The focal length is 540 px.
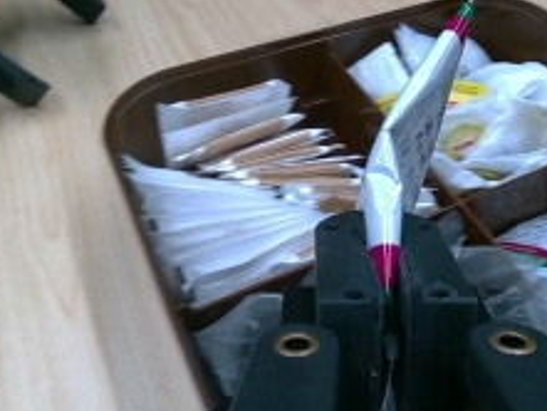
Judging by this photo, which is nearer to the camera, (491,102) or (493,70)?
(491,102)

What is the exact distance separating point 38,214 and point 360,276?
0.830ft

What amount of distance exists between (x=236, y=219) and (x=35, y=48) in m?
0.258

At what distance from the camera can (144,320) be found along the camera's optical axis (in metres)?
0.254

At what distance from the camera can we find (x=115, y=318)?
0.256 meters

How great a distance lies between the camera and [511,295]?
0.190 m

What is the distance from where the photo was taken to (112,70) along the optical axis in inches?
14.83

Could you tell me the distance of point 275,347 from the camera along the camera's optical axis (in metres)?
0.071

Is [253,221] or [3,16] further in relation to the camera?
[3,16]

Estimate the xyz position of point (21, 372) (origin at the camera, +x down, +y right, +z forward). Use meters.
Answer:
(0.073, -0.108, 0.241)

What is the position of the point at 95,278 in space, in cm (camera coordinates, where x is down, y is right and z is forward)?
(3.6, -8.6, 27.0)

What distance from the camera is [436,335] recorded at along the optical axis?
76mm

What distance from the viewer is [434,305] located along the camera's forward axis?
0.076 metres

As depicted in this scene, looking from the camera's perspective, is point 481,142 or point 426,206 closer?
point 426,206

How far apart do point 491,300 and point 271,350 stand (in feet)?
0.473

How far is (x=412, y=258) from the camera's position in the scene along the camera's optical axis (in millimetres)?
90

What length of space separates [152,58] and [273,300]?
0.813ft
